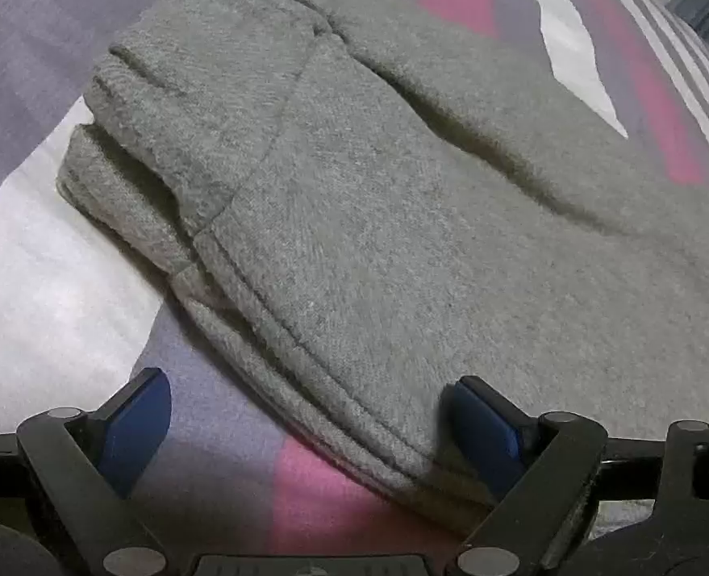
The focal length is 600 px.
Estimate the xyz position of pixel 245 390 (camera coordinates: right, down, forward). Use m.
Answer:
(-0.024, 0.023, 0.130)

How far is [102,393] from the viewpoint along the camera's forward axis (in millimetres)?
118

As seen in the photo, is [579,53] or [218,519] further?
[579,53]

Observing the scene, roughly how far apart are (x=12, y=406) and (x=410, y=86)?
149 millimetres

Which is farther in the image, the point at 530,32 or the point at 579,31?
the point at 579,31

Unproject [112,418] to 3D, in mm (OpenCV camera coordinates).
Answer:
(-42, 23, 97)

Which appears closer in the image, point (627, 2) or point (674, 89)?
point (674, 89)

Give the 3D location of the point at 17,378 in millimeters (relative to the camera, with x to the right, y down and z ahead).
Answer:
(-70, 20, 110)

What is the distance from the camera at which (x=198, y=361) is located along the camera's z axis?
0.131 metres

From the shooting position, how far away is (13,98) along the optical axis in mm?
143

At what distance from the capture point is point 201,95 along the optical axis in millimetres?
134

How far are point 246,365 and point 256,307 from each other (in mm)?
13

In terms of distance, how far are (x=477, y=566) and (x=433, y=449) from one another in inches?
2.64

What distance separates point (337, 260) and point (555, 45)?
0.330 metres

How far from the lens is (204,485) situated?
119 millimetres

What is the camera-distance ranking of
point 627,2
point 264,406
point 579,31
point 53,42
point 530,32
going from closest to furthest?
1. point 264,406
2. point 53,42
3. point 530,32
4. point 579,31
5. point 627,2

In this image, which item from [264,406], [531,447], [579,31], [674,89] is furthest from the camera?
[674,89]

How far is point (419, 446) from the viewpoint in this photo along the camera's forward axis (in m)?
0.130

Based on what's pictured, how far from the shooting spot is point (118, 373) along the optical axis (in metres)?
0.122

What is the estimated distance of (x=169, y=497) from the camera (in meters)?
0.113

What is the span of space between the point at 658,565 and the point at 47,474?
82 mm

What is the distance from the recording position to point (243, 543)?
0.382 ft

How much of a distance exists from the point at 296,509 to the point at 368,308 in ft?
0.158
